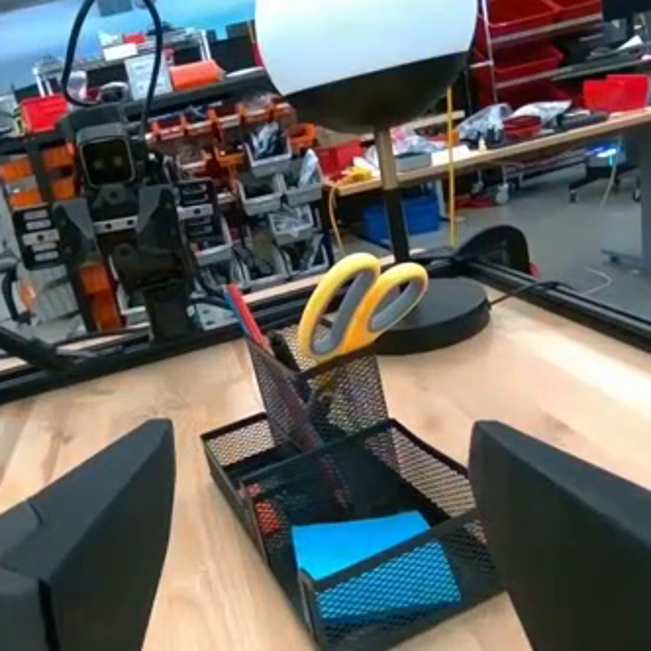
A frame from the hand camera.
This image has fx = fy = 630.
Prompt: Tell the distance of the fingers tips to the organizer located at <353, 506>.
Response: 30.2 centimeters

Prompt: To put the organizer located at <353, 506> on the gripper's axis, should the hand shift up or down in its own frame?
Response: down

